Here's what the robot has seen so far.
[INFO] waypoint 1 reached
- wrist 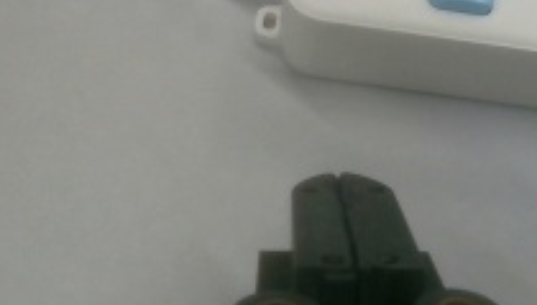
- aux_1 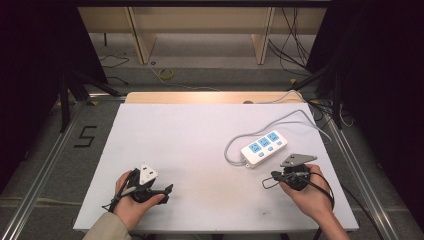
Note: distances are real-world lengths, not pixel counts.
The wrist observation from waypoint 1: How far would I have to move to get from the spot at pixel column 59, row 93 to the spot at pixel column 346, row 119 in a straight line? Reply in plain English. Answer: The estimated distance from the spot at pixel column 346, row 119 to the spot at pixel column 59, row 93 is 9.0 centimetres.
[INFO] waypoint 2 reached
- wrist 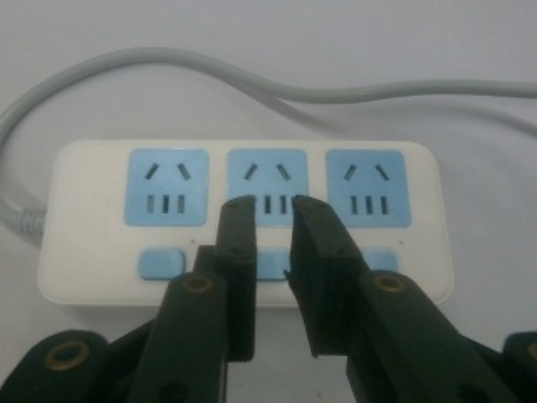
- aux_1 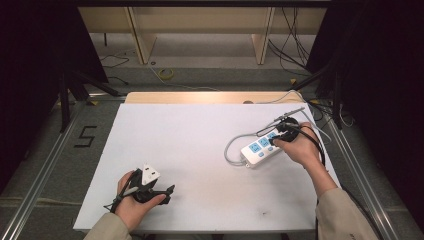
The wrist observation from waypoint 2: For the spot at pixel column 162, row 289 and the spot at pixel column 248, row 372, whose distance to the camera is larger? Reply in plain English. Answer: Between the spot at pixel column 162, row 289 and the spot at pixel column 248, row 372, the object deeper in the scene is the spot at pixel column 248, row 372.
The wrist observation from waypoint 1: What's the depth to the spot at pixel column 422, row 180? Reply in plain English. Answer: The camera is separated from the spot at pixel column 422, row 180 by 16.5 centimetres.
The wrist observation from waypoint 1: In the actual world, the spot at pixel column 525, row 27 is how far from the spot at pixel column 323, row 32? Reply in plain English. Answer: Going straight from the spot at pixel column 525, row 27 to the spot at pixel column 323, row 32 covers 5.6 centimetres.
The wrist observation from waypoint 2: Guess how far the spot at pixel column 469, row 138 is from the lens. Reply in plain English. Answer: Seen from the camera, the spot at pixel column 469, row 138 lies at a depth of 19.9 centimetres.
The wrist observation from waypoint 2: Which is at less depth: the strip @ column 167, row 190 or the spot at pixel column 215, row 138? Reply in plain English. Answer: Of the strip @ column 167, row 190 and the spot at pixel column 215, row 138, the one in front from the camera's view is the strip @ column 167, row 190.
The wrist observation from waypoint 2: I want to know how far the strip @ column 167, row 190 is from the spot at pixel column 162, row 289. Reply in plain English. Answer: The strip @ column 167, row 190 and the spot at pixel column 162, row 289 are 4.0 centimetres apart.
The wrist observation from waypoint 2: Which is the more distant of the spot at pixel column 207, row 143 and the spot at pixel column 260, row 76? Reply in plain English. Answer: Of the two, the spot at pixel column 207, row 143 and the spot at pixel column 260, row 76, the farther is the spot at pixel column 260, row 76.
